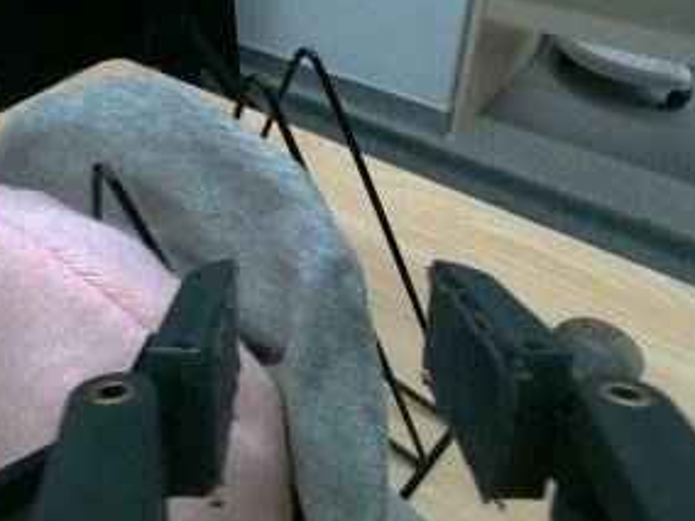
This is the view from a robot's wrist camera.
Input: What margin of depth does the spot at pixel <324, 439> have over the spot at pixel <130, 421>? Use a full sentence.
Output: Seen from the camera, the spot at pixel <324, 439> lies further off than the spot at pixel <130, 421> by about 8.5 centimetres.
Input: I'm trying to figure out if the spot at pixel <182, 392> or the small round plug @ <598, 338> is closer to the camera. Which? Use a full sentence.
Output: Weighing the spot at pixel <182, 392> against the small round plug @ <598, 338> for camera distance, the nearer is the spot at pixel <182, 392>.
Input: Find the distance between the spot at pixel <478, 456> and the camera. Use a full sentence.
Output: The spot at pixel <478, 456> sits 8.7 centimetres from the camera.
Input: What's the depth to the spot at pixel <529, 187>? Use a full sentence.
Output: The spot at pixel <529, 187> lies at roughly 135.9 centimetres from the camera.
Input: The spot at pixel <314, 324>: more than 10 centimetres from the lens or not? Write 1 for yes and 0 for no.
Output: 1
